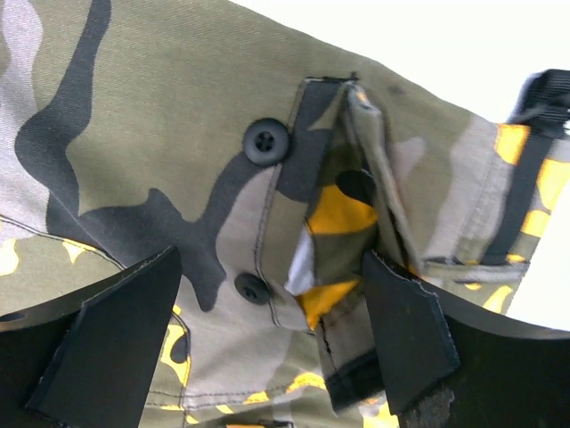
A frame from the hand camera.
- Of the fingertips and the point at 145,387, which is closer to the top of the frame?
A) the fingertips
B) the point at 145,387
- A
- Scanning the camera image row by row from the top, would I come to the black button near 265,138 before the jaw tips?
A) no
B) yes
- B
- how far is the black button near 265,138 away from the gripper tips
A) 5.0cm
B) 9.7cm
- A
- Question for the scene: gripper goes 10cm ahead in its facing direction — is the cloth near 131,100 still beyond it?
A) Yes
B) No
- B
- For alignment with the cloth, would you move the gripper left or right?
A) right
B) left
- B
